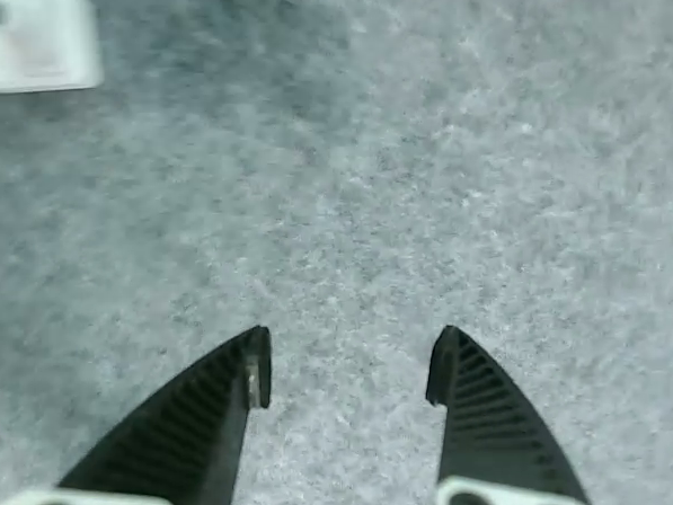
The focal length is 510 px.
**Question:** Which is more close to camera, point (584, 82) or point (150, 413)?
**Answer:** point (150, 413)

